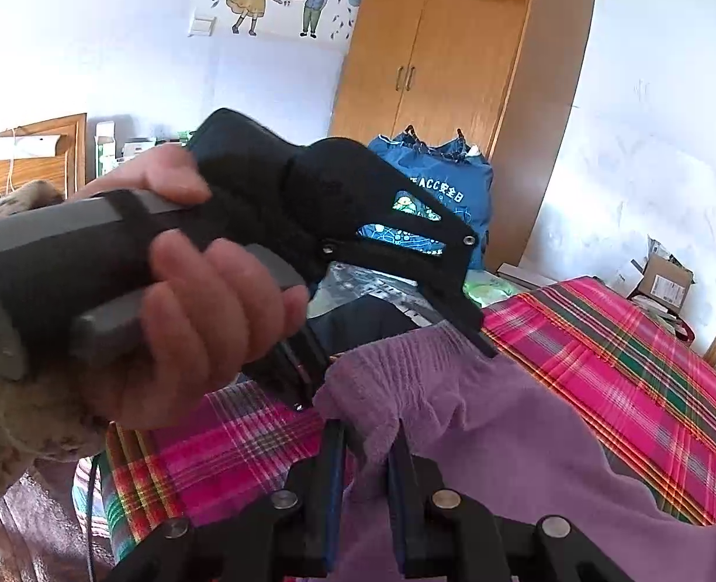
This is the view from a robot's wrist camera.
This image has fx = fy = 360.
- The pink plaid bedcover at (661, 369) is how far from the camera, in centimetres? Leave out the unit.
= 37.1
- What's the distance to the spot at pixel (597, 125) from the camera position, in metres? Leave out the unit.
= 1.300
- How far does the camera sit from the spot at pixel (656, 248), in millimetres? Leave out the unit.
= 1149
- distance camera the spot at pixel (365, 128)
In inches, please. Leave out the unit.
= 60.2
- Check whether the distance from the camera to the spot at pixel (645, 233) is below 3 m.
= yes
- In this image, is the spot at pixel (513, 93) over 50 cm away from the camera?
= yes
